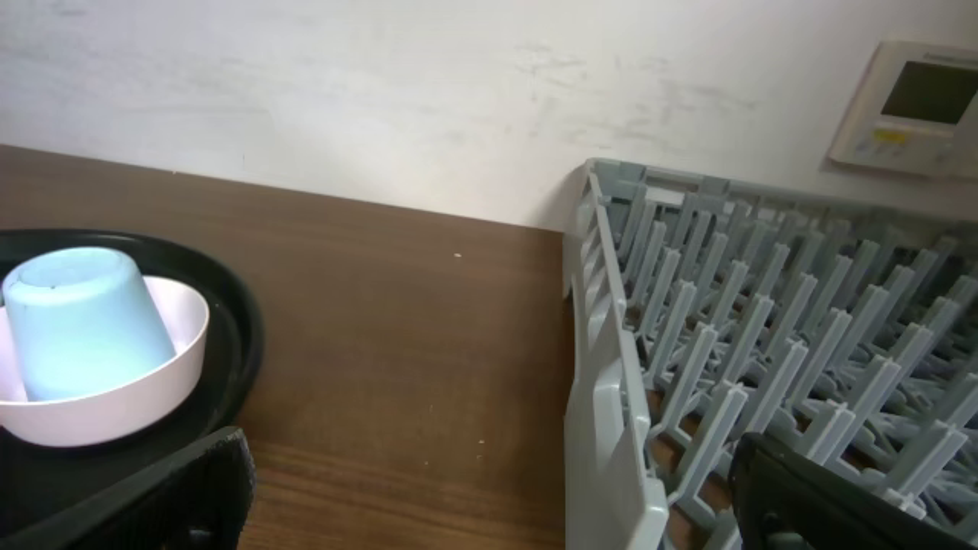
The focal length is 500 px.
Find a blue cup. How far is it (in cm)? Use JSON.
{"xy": [86, 321], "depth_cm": 25.6}
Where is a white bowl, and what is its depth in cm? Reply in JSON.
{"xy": [83, 420], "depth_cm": 26.5}
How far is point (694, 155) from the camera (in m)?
0.562
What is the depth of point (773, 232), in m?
0.540
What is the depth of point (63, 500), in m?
0.250
